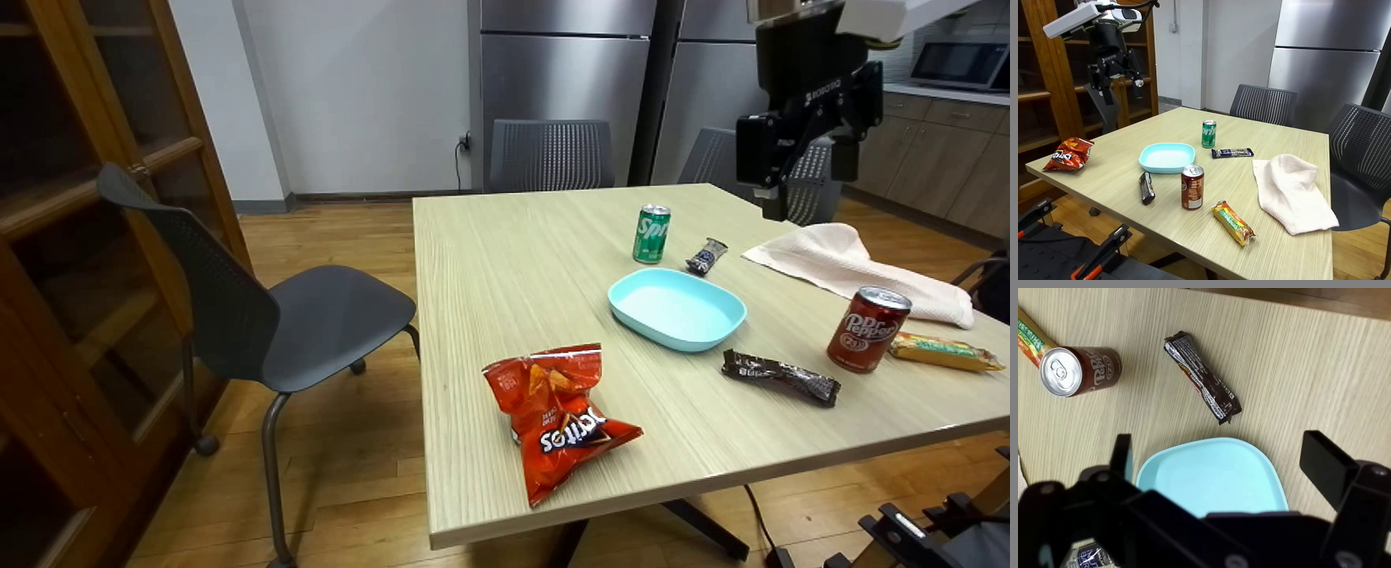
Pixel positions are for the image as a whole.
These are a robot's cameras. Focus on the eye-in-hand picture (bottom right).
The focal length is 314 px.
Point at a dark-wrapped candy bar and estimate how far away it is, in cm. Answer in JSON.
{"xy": [1203, 378], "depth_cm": 36.9}
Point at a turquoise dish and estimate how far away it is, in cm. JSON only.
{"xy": [1224, 477], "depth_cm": 41.7}
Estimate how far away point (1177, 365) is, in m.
0.41
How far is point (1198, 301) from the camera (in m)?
0.39
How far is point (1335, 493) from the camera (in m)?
0.13
